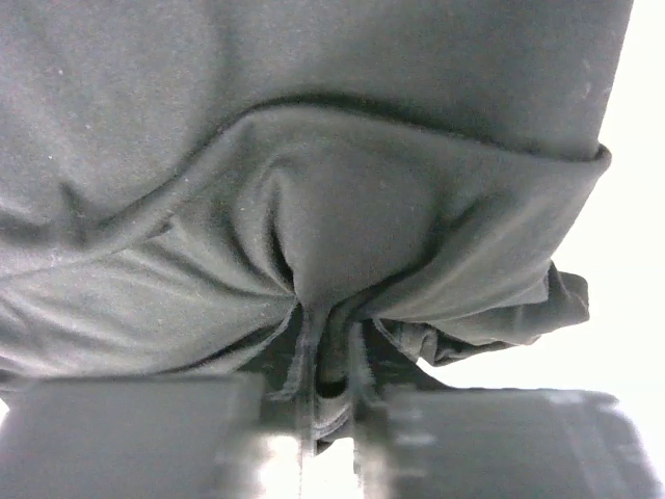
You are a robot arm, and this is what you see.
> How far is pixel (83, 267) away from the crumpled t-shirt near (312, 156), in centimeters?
About 9.9 cm
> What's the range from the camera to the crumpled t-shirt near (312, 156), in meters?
About 0.110 m
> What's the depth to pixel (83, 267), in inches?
About 5.8 in
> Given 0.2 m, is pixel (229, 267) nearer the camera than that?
Yes
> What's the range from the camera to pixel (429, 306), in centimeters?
About 12.7 cm
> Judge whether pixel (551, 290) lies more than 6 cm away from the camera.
Yes
